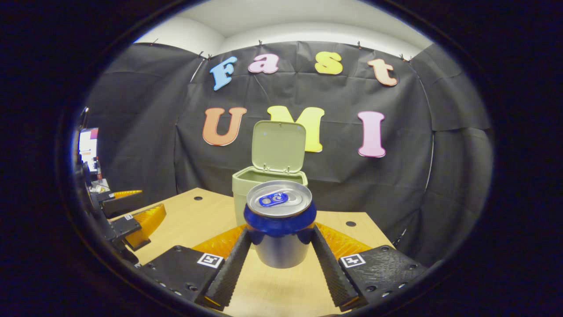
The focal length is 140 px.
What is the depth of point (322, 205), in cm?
79.2
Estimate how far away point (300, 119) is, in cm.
79.5
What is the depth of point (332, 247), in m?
0.080
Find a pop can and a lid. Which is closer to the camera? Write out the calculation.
Pop can: at (280, 209), depth ≈ 9.6 cm
Lid: at (278, 137), depth ≈ 49.2 cm
Compare the depths: 9.6 < 49.2
Closer: pop can
